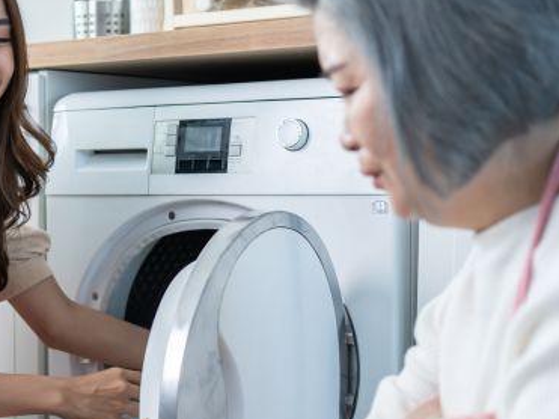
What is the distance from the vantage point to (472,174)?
0.72m

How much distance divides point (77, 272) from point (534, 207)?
1176 mm

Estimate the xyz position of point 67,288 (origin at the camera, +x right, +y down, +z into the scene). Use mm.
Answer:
(-337, 126, 1840)

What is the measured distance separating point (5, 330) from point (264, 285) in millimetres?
729

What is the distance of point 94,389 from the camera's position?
4.91ft

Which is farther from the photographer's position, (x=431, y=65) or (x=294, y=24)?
(x=294, y=24)

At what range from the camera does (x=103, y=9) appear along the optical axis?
2309 millimetres

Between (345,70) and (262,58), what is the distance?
1.04 metres

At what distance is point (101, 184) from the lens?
179cm

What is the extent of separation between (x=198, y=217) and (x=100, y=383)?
1.05 feet

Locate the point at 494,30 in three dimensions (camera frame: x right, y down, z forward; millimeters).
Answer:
(121, -101, 681)

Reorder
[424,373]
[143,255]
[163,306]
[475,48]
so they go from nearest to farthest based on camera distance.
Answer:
[475,48] < [424,373] < [163,306] < [143,255]

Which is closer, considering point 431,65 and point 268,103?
point 431,65

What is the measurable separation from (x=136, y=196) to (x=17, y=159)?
0.19 m

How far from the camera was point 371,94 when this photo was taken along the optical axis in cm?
71

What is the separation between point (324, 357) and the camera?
1495mm

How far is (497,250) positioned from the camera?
2.49 ft

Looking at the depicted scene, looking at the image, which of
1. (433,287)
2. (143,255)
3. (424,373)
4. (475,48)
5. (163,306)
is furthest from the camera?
(143,255)

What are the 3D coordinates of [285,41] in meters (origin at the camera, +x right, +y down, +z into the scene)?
(0.01, -0.23, 1.61)

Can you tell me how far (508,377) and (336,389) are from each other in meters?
0.83

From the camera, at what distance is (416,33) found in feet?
2.25

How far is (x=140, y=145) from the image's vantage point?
5.75 ft

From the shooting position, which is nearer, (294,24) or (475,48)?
(475,48)
